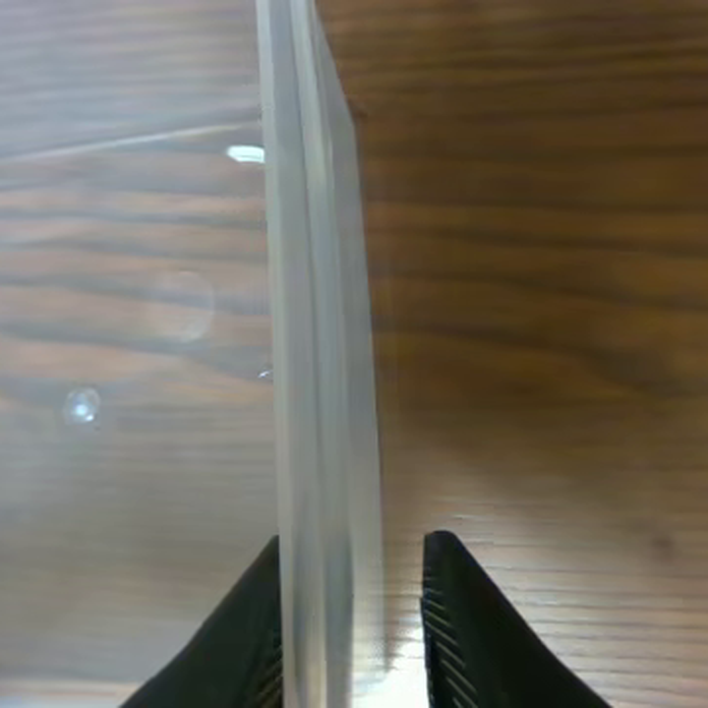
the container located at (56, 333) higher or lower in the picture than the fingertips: higher
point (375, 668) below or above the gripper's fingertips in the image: below
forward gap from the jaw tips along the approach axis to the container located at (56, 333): 0.106 m
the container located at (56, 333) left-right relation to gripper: left
